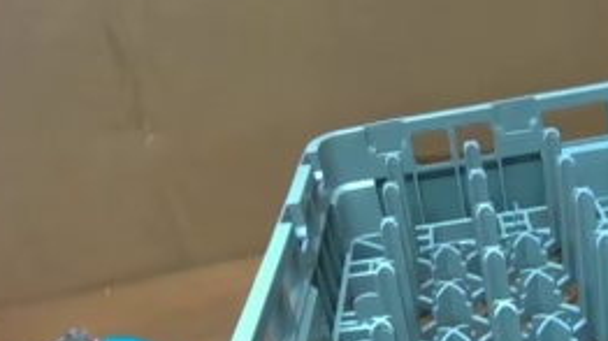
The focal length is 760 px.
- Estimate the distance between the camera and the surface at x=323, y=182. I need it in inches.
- 20.8 inches
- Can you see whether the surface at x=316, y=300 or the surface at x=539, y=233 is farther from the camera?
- the surface at x=539, y=233
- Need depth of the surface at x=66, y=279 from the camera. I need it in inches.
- 26.1 inches
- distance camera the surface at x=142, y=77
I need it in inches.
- 23.6 inches
